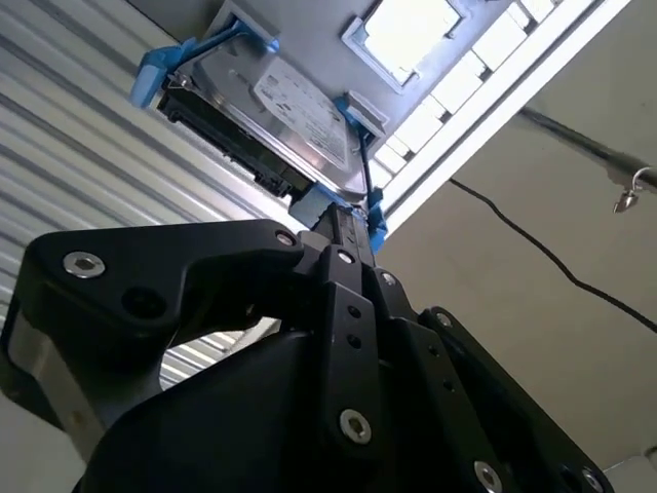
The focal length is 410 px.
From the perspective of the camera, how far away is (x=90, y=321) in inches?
2.57

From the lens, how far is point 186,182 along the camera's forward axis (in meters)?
0.34

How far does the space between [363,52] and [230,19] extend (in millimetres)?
92

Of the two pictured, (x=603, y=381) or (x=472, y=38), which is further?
(x=603, y=381)

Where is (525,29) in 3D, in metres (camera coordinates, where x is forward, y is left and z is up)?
(0.283, -0.140, 0.151)

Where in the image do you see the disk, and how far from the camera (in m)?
[273, 102], 0.197 m

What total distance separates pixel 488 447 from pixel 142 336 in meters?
0.06

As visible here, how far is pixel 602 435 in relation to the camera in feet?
6.67

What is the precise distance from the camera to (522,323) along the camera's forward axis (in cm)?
162.8

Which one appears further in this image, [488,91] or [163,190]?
[163,190]

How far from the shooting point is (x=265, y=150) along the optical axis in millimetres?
168

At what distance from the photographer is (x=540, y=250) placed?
55.73 inches

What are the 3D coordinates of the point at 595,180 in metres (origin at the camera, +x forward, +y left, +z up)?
(1.262, -0.844, 0.201)

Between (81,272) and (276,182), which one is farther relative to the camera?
(276,182)

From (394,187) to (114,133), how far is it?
0.23 meters

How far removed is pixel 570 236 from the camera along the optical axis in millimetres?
1384

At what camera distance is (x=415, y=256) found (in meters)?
1.41

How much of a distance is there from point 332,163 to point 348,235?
0.06 metres
